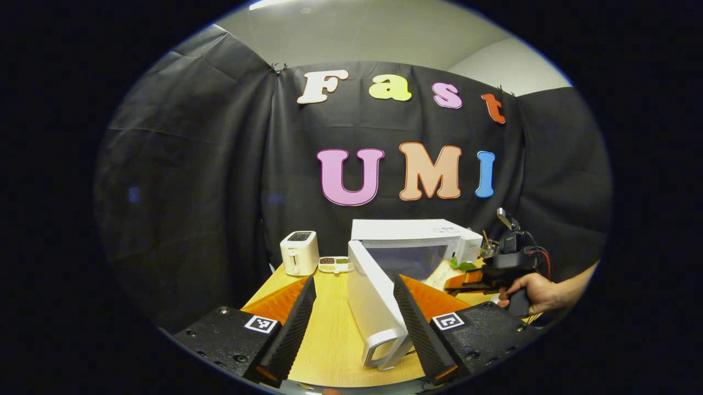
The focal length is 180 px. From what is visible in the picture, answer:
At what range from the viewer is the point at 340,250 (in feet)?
2.895

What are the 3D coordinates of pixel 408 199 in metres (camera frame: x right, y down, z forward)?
(0.280, -0.011, 0.822)

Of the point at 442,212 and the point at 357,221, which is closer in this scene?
the point at 357,221

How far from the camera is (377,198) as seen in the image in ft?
2.745

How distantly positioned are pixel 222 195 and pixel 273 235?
0.393 meters

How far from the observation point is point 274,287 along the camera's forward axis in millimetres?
524

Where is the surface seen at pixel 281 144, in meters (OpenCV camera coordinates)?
(-0.365, -0.338, 0.821)

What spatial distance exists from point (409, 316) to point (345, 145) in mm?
843

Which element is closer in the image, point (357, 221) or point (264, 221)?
point (357, 221)

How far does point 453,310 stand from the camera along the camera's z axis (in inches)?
2.98

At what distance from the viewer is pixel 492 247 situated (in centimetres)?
65.9

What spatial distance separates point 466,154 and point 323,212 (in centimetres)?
84.7

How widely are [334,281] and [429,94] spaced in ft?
3.875

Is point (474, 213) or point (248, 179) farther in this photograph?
point (474, 213)

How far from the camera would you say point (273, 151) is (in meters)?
0.815

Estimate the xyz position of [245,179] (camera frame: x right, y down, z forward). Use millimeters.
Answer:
(-484, -113, 690)

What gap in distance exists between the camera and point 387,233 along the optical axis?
19.87 inches

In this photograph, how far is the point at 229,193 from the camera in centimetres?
59.5

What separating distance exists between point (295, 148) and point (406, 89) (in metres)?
0.742

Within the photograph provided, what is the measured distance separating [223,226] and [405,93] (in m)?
1.152

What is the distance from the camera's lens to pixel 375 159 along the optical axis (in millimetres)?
815
